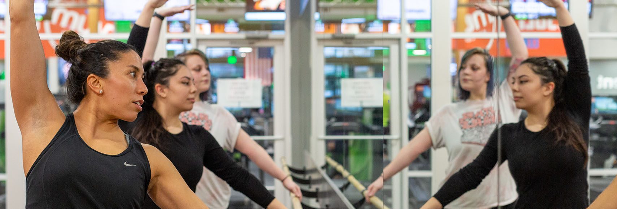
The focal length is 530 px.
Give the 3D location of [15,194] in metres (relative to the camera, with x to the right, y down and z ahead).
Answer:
(-2.36, 0.72, 4.21)

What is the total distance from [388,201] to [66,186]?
1.70 meters

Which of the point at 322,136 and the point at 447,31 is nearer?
the point at 447,31

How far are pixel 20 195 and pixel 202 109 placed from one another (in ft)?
6.29

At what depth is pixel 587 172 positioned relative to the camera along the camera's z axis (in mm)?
1987

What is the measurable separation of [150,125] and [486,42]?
4.71 feet

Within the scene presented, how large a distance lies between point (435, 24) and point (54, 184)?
5.07 feet

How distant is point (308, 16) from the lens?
204 inches

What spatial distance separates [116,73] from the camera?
136 cm

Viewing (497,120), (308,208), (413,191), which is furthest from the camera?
(308,208)

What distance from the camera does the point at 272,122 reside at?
5709mm

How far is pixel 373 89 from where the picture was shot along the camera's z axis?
3.28 meters

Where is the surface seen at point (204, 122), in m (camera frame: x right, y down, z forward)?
(-0.66, 0.11, 3.34)

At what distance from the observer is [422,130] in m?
2.28

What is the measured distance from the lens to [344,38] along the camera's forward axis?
12.2ft

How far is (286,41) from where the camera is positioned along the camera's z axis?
5683 millimetres

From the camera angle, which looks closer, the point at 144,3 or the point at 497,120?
the point at 497,120

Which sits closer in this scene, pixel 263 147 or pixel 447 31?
pixel 447 31

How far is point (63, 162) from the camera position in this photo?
1.26 m

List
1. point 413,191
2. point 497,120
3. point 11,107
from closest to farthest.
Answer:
point 497,120 → point 413,191 → point 11,107

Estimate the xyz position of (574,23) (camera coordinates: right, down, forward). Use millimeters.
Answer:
(1000, -303, 1997)

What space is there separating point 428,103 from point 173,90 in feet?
3.70

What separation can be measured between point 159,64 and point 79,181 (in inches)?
51.0
